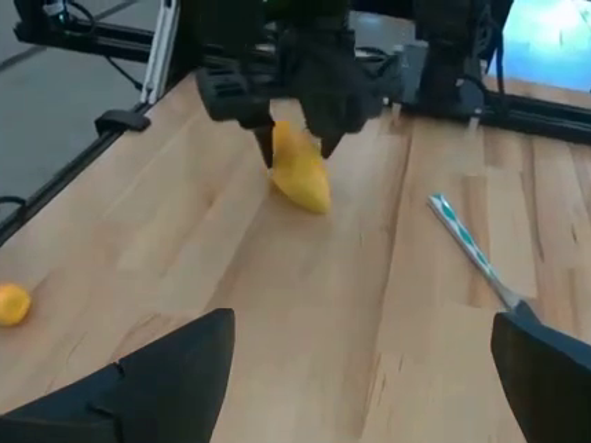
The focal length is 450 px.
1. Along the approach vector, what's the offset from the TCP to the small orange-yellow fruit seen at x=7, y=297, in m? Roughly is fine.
0.19 meters.
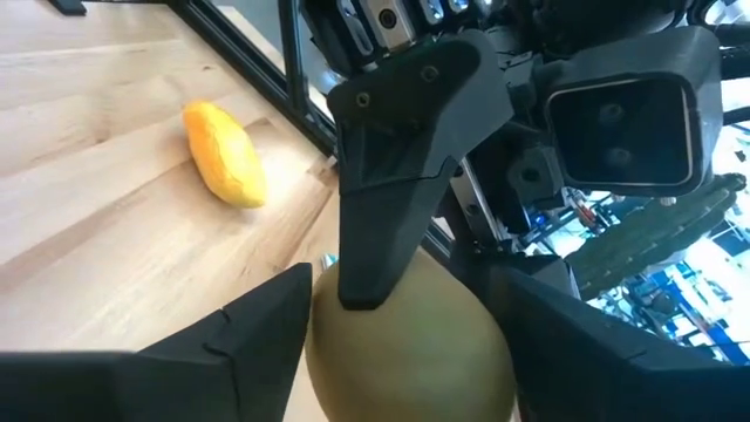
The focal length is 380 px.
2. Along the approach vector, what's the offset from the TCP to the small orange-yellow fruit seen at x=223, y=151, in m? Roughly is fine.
0.25 meters.
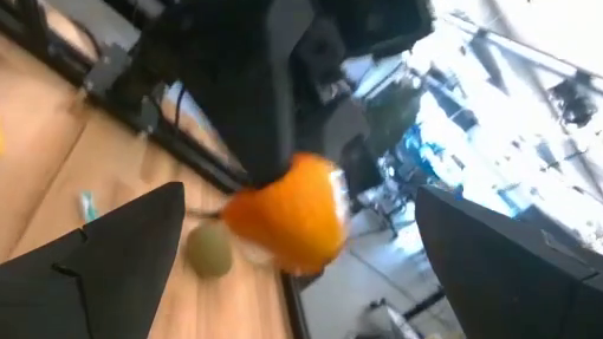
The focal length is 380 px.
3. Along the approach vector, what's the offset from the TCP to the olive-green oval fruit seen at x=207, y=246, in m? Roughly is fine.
0.31 meters.
